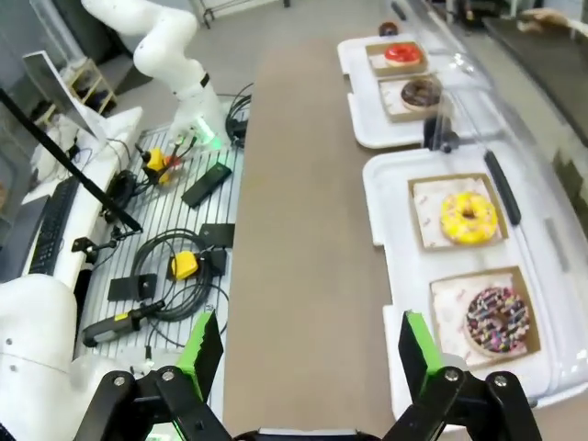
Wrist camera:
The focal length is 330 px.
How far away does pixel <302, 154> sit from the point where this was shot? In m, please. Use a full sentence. From the viewpoint of this photo, pixel <302, 154> is 0.664m away.
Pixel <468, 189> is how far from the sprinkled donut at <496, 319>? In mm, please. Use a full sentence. Taking depth into account, the sprinkled donut at <496, 319> and pixel <468, 189> are 225mm apart.
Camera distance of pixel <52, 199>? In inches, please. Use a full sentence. In this image, the depth of pixel <52, 199> is roughly 37.1in.
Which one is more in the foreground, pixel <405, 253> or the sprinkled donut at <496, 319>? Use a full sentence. From the camera's viewpoint, the closer of pixel <405, 253> and the sprinkled donut at <496, 319> is the sprinkled donut at <496, 319>.
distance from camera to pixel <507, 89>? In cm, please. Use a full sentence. The estimated depth of pixel <507, 89> from the camera is 180.5cm.
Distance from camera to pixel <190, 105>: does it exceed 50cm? Yes.
